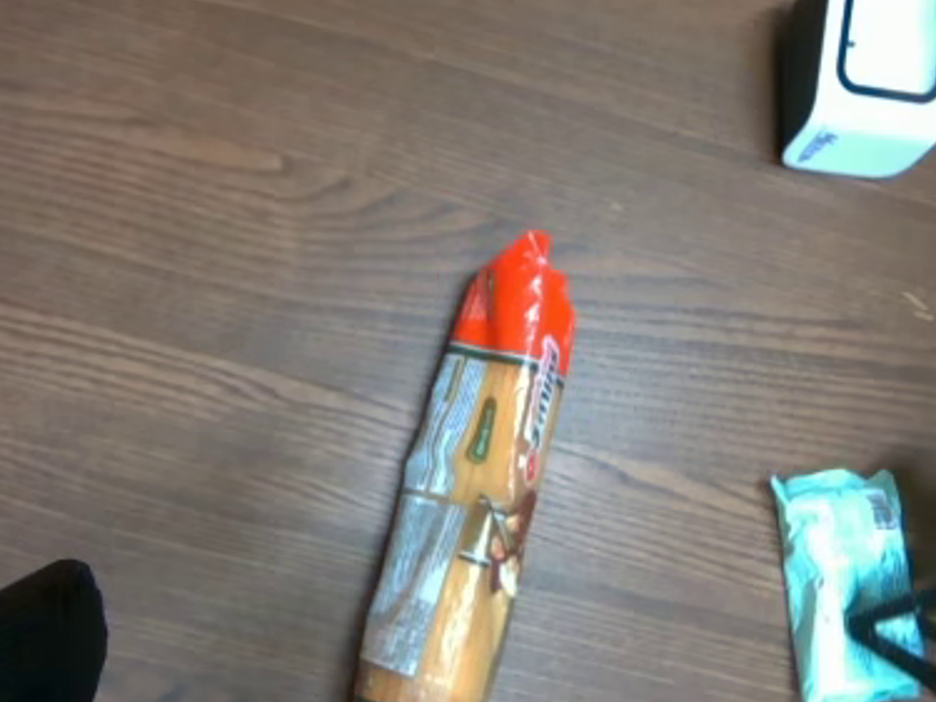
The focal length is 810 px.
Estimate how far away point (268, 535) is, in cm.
42.1
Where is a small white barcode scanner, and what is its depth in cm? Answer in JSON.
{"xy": [877, 11], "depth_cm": 47.5}
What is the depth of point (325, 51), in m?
0.487
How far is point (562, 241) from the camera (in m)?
0.489
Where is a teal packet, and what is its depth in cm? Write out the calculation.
Location: (839, 505)
Edge pixels: (789, 599), (908, 584)
Apparent span = sqrt((908 - 789)**2 + (599 - 584)**2) = 120 px
Real span ~ 6.6 cm
Depth = focal length * real span / apparent span = 810 * 6.6 / 120 = 44.5 cm
